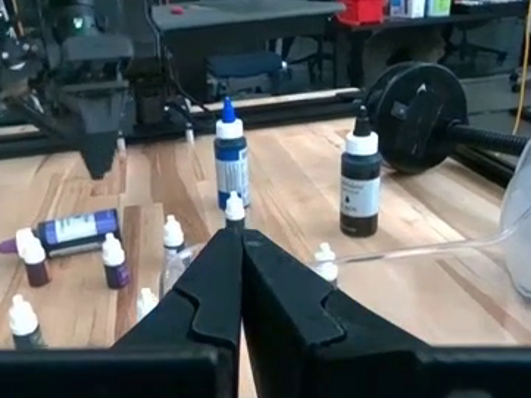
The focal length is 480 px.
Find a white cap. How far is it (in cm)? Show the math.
Location: (24, 323)
Endpoints: (23, 297), (23, 335)
Size in the image = 335 - 297 = 38 px
Real size ≈ 2.5 cm
Distance = focal length · real size / size in the image = 480 · 2.5 / 38 = 31.6 cm
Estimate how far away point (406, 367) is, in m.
0.04
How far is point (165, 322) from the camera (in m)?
0.06
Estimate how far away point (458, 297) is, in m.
0.36
